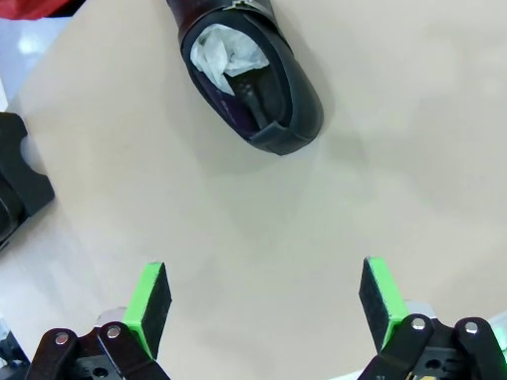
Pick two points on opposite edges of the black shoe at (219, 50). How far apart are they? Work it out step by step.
True size ≈ 8.6 cm
Endpoints: (187, 67), (276, 23)
Size in pixels = √((276 - 187)² + (67 - 23)²) = 99 px
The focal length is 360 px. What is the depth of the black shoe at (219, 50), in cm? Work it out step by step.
Distance = focal length × true size / size in pixels = 360 × 8.6 / 99 = 31.3 cm
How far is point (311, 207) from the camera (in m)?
0.367
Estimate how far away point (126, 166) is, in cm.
44.5
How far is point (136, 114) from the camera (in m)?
0.426
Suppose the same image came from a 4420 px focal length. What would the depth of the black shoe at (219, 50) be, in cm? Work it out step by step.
Distance = focal length × true size / size in pixels = 4420 × 8.6 / 99 = 384.0 cm
